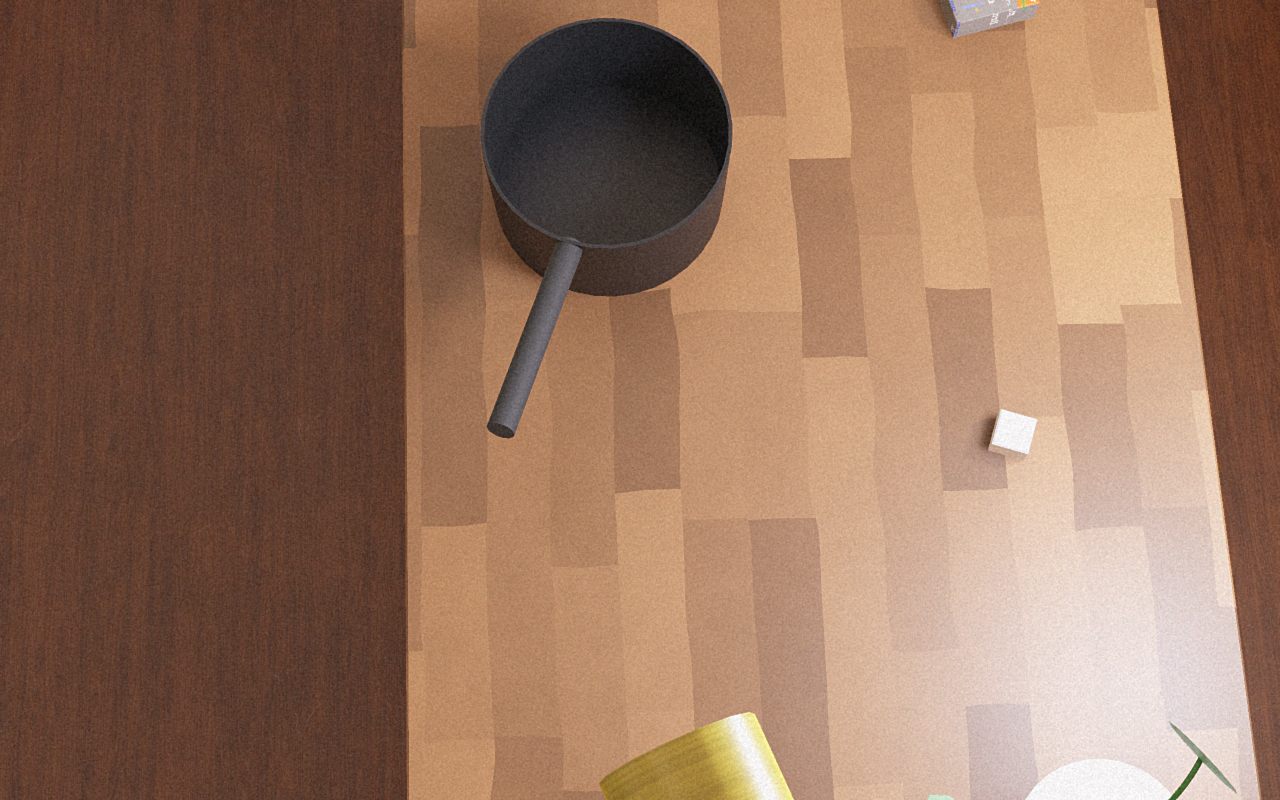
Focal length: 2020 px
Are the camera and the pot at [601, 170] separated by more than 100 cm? Yep
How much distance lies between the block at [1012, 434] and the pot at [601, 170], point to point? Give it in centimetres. 41 cm
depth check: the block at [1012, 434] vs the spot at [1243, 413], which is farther The spot at [1243, 413]
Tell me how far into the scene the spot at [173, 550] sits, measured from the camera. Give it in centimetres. 255 cm
